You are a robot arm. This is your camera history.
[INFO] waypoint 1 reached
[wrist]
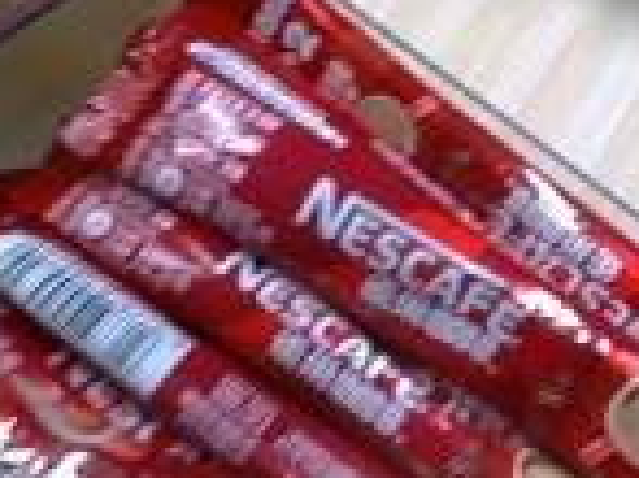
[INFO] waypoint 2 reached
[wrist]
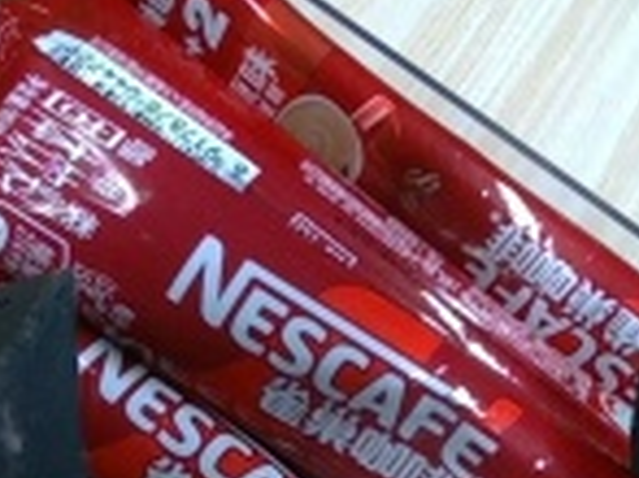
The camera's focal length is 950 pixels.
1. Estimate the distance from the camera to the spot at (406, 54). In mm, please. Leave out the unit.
236
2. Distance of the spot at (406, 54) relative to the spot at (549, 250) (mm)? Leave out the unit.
123
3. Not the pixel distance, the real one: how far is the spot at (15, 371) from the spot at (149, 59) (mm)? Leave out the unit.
59
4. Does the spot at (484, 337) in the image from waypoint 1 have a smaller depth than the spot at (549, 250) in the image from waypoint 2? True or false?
False
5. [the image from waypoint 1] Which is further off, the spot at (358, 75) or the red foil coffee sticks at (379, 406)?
spot at (358, 75)
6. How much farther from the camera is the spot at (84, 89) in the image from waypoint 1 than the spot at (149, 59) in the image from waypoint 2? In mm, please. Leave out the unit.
52
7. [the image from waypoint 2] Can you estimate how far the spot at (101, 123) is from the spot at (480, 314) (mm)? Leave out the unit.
51
